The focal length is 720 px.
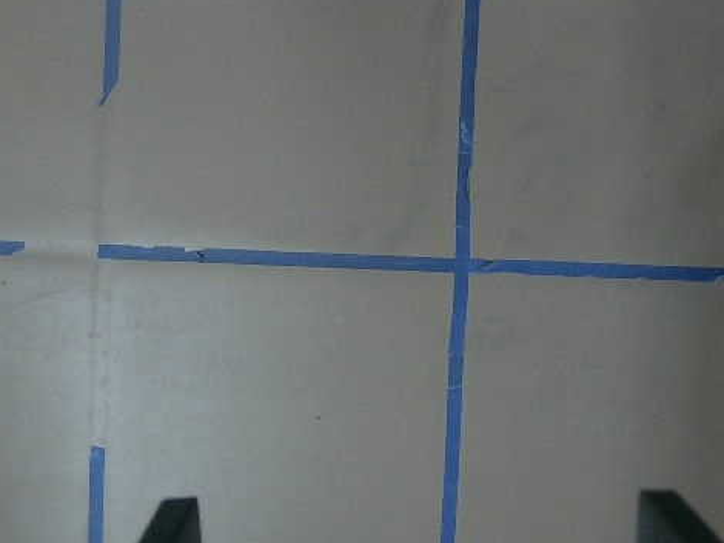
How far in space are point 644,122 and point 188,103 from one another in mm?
307

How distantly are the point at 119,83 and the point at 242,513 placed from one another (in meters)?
0.307

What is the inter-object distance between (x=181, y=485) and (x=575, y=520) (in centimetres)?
27.4

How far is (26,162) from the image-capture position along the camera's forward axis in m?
0.486

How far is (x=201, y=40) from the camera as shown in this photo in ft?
1.569

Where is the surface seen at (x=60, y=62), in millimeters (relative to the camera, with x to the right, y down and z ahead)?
(-204, -142, 480)

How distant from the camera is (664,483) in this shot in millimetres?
497

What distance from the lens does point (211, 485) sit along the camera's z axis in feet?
1.643

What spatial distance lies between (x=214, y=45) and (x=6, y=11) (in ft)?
0.469

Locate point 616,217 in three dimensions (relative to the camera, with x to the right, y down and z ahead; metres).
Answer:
(0.172, -0.037, 0.484)

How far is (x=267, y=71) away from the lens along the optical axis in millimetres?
479

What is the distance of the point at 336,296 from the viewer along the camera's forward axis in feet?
1.608

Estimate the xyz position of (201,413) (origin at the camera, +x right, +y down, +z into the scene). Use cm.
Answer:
(-11.1, 9.8, 49.7)

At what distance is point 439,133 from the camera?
481 mm

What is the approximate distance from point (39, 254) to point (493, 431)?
334mm

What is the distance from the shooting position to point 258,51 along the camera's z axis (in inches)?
18.84

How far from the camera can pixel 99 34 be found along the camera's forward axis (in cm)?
47.9

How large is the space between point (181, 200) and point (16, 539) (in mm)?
265
